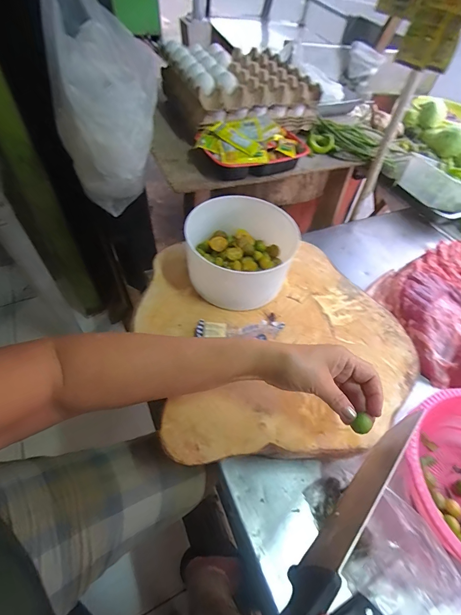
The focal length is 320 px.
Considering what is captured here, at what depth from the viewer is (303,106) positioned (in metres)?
0.71

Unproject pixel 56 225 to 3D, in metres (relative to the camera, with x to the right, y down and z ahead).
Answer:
(-0.585, -0.285, 1.134)

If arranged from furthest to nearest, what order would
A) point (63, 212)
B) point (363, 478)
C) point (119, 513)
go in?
point (63, 212)
point (119, 513)
point (363, 478)

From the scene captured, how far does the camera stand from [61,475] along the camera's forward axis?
448mm

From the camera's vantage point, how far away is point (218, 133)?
624mm

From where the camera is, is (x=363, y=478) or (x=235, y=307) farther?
(x=235, y=307)

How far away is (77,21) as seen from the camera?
0.57m

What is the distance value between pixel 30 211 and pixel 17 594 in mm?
1032

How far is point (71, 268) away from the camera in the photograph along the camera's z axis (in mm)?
1282

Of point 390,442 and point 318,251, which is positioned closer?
point 390,442

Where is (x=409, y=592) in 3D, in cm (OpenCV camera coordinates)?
(21.1, 33.2, 36.4)

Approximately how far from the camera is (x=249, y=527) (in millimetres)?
414

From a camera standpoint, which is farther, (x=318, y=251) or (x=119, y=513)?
(x=318, y=251)

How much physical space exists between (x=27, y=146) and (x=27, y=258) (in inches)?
11.47

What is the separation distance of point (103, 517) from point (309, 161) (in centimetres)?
74.6

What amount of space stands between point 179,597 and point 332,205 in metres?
1.12

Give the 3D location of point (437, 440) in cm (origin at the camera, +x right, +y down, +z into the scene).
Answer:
(32.2, 20.3, 47.4)

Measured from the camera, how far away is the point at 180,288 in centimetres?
51.5

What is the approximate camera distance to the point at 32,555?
38.9 cm

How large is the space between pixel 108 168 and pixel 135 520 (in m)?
0.59

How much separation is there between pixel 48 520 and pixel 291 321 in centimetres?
40.5

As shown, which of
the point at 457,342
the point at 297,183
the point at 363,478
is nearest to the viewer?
the point at 363,478

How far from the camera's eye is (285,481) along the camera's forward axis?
17.51 inches
